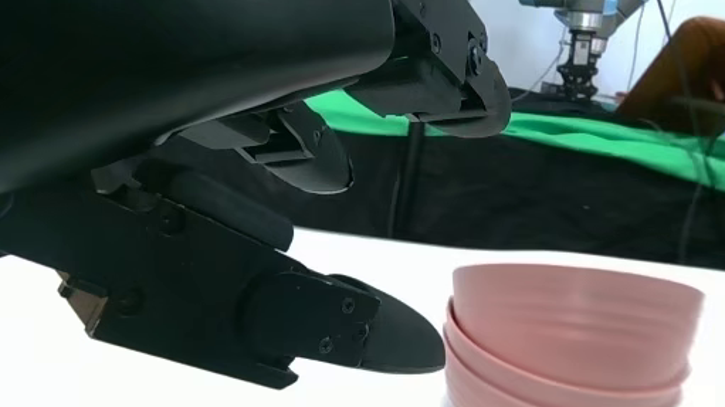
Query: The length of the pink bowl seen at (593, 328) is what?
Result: I'd say 10.3 cm.
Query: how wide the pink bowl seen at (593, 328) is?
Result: It's about 4.7 cm across.
